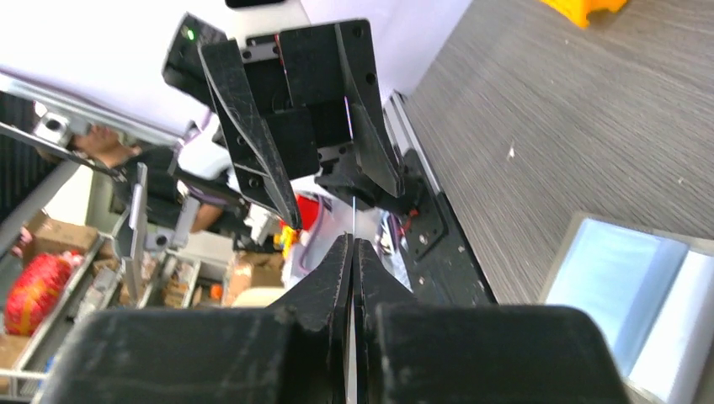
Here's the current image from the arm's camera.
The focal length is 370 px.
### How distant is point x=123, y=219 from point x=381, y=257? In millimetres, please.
Approximately 435 mm.

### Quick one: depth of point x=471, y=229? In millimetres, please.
420 mm or so.

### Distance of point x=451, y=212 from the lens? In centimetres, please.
Looks like 46.3 cm.

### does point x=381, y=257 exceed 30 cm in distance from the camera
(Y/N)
Y

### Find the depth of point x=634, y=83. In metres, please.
Close to 0.301 m.

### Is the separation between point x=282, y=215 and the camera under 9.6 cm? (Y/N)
N

